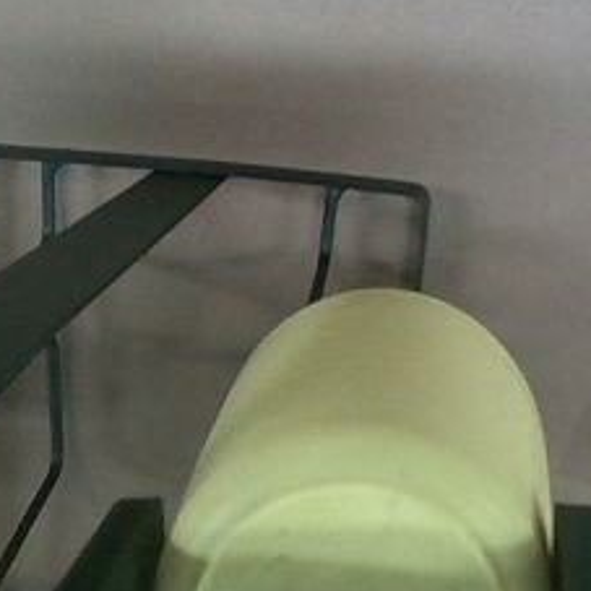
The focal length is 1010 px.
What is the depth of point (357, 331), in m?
0.18
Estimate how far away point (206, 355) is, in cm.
29.3
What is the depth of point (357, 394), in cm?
15.1
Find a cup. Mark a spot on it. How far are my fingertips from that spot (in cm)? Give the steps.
Where the fingertips would meet: at (364, 553), depth ≈ 16.4 cm
Cup: at (363, 574), depth ≈ 13.4 cm
Forward = object depth − fingertip depth = 13.4 − 16.4 = -3.0 cm
Right of the fingertips ≈ 0.2 cm
Down from the fingertips ≈ -0.8 cm
Straight-line distance = √(forward² + right² + down²) = √((-3.0)² + 0.2² + (-0.8)²) = 3.1 cm
